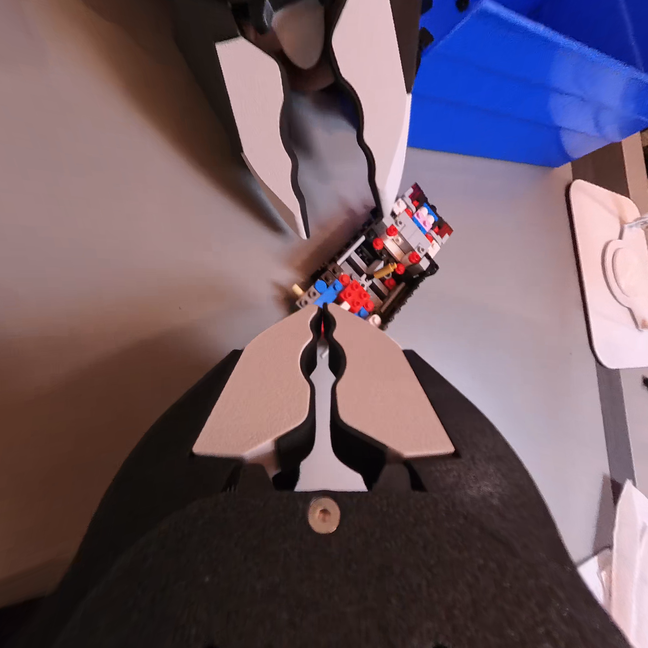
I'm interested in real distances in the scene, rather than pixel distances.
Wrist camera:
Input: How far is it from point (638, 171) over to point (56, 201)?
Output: Approx. 68.5 cm
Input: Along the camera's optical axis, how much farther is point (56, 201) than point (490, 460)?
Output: Approx. 7.6 cm
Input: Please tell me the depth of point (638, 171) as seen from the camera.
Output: Approx. 40.7 cm
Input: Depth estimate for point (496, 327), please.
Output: Approx. 24.7 cm
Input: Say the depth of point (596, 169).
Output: Approx. 36.0 cm
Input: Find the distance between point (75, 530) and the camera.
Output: Approx. 12.4 cm
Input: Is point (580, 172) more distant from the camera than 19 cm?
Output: Yes
